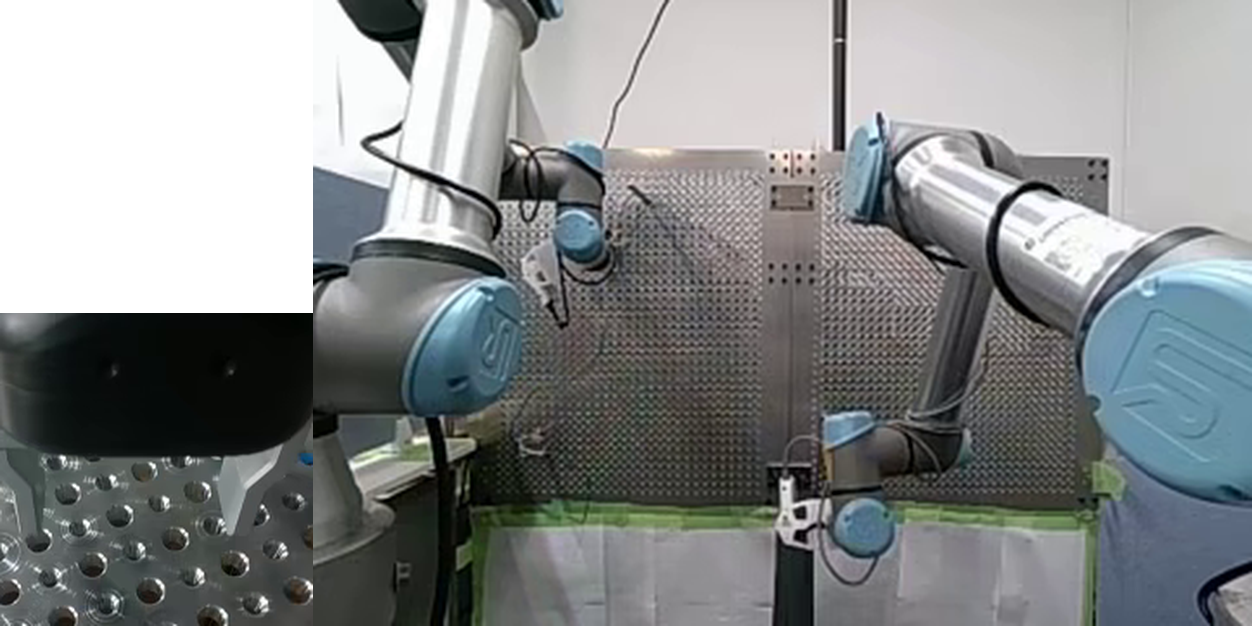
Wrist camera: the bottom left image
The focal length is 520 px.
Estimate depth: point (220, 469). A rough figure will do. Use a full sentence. Point (220, 469) has a depth from the camera of 19 centimeters.
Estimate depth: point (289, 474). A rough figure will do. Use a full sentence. Point (289, 474) has a depth from the camera of 19 centimeters.
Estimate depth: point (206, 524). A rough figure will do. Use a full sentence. Point (206, 524) has a depth from the camera of 18 centimeters.
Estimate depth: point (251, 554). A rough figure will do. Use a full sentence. Point (251, 554) has a depth from the camera of 17 centimeters.
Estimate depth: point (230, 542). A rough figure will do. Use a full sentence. Point (230, 542) has a depth from the camera of 17 centimeters.
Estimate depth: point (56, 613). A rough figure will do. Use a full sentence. Point (56, 613) has a depth from the camera of 16 centimeters.
